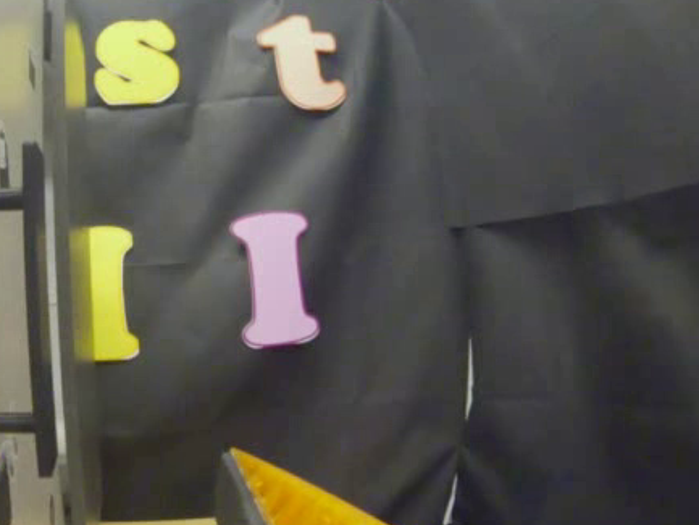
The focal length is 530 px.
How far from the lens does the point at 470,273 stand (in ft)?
3.739

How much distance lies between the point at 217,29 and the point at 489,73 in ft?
2.084

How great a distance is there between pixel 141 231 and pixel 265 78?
1.585ft

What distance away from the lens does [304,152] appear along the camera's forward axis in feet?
3.595

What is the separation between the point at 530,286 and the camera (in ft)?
3.343

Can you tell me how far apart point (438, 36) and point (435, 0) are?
99 millimetres

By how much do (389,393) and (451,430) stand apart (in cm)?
20.6

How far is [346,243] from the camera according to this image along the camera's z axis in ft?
3.631

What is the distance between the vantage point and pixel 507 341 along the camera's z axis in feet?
3.521

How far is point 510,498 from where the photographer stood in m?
1.040

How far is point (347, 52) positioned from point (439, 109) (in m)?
0.258

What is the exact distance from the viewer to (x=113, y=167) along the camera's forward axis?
38.38 inches

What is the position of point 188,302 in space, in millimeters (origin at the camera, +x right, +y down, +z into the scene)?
(-320, 93, 994)

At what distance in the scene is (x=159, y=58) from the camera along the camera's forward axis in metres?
1.031

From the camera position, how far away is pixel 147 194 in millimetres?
1008

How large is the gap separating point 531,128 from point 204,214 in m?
0.705

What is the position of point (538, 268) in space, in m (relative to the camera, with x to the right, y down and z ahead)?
(0.390, 0.014, 1.000)

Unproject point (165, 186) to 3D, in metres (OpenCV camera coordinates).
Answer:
(-0.379, -0.183, 1.022)
